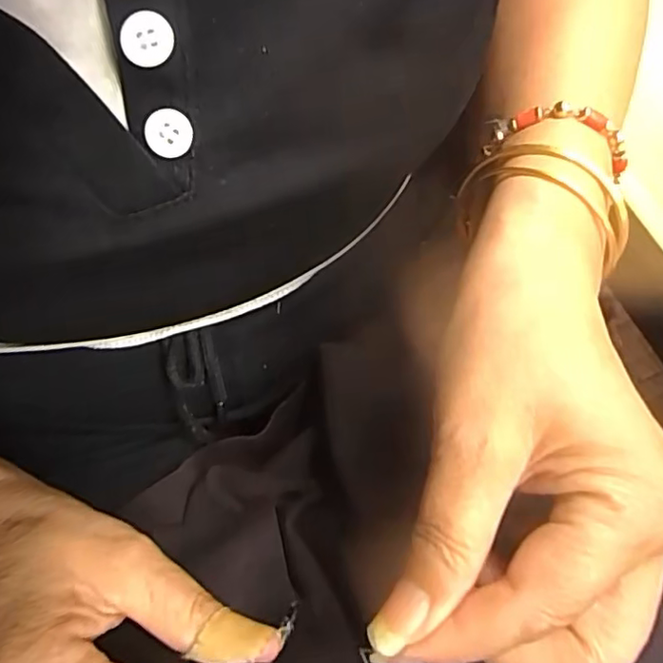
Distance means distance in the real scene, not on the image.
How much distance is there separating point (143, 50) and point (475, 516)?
147 mm

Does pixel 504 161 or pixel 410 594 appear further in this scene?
pixel 504 161

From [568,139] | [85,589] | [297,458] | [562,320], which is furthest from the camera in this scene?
[297,458]

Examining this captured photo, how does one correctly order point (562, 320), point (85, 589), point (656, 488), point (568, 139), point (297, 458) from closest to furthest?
point (656, 488) < point (562, 320) < point (85, 589) < point (568, 139) < point (297, 458)

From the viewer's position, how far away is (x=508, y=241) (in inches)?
7.46

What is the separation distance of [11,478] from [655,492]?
215 millimetres

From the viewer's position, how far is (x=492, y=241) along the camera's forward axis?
0.635 feet

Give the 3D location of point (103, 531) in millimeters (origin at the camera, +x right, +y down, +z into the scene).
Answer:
(-81, 71, 209)

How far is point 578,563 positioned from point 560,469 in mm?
23

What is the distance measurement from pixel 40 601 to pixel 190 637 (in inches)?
1.92

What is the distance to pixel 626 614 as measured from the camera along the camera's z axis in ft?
0.534

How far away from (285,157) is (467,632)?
0.137m

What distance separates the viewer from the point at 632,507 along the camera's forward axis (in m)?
0.151

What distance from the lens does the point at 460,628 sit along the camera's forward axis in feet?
0.526

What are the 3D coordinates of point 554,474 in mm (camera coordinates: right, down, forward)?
(58, 37, 161)

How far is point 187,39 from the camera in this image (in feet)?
0.476

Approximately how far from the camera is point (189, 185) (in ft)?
0.538

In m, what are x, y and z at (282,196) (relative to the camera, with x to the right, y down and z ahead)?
(-0.015, -0.041, 0.176)

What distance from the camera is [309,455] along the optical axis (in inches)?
12.23

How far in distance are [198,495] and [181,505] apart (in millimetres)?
12

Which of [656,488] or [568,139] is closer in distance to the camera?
[656,488]

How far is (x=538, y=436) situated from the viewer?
0.163 meters

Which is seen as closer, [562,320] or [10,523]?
[562,320]
